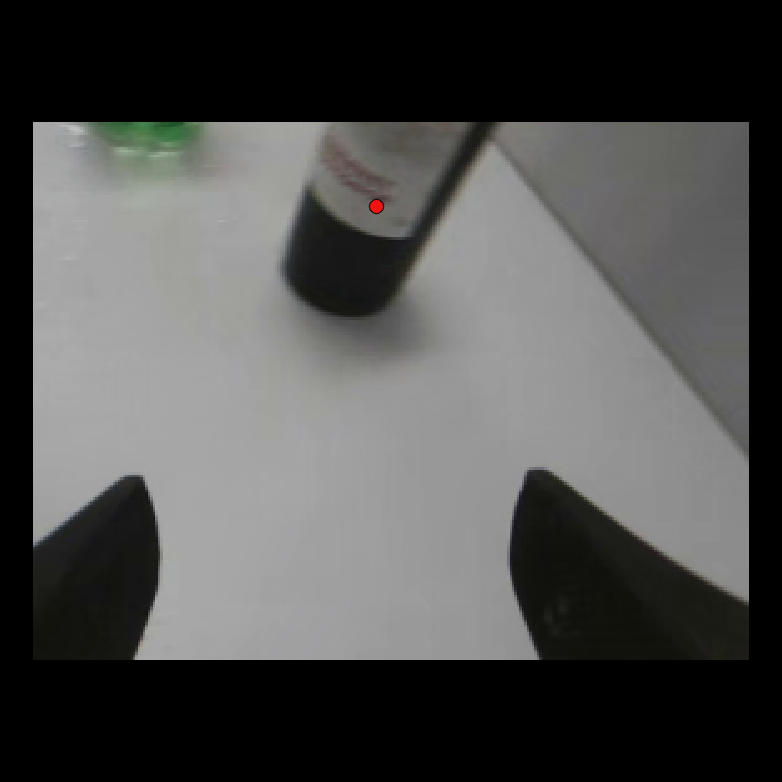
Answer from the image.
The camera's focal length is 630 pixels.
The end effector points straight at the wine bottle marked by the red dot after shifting 1.7 centimeters right and 3.8 centimeters up.
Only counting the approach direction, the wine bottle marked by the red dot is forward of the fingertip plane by 15.7 centimeters.
